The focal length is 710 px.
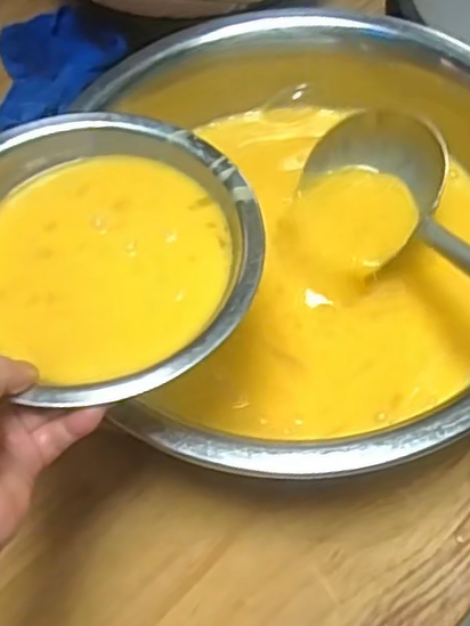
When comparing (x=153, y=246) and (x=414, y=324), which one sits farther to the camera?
(x=414, y=324)

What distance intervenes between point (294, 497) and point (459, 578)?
0.412 feet

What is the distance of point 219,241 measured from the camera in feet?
1.391

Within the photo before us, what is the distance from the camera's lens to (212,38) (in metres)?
0.599

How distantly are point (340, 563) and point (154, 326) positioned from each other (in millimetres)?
222

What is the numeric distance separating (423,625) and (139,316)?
27.8 centimetres

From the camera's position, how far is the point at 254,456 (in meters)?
0.410

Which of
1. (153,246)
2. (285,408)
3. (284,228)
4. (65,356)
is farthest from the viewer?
(284,228)

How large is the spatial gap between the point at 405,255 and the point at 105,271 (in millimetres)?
252

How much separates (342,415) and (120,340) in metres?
0.183

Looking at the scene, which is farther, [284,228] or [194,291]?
[284,228]

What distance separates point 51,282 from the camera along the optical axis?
0.419 meters

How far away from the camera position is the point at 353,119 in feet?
1.808

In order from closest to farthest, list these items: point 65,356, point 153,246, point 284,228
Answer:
point 65,356 < point 153,246 < point 284,228

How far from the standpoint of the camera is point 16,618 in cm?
50.2

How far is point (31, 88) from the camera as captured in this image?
0.732 meters

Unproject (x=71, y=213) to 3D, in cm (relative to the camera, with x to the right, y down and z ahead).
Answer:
(-10.1, -6.2, 44.4)

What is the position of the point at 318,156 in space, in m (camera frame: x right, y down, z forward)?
(0.067, -0.125, 0.558)

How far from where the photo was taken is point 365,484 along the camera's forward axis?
0.516 m

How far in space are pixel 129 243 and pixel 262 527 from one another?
22.9cm

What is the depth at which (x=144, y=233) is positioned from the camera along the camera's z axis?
1.433 ft

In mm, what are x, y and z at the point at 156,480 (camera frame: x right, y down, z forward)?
(-57, 125, 538)
